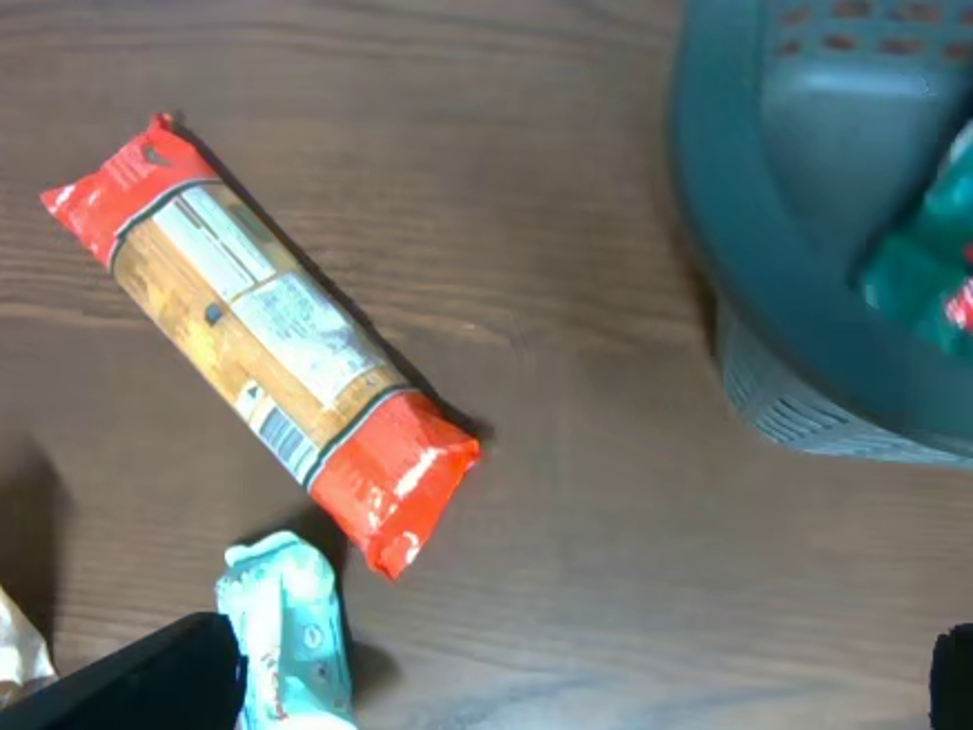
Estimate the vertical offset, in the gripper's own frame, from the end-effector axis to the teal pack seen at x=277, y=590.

You'd move 6.6in down.

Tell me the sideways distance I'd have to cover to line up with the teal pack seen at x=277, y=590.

Something like 6.0in to the left.

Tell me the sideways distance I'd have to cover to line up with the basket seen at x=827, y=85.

Something like 5.6in to the right.

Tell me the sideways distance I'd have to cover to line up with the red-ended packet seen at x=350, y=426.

Something like 4.8in to the left.

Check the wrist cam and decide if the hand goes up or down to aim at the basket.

Move the hand up.

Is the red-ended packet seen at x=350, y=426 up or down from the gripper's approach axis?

You'd move down.

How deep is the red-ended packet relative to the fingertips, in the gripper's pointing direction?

10.3in more.

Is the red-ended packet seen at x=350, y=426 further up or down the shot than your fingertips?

The red-ended packet seen at x=350, y=426 is further up in the shot.

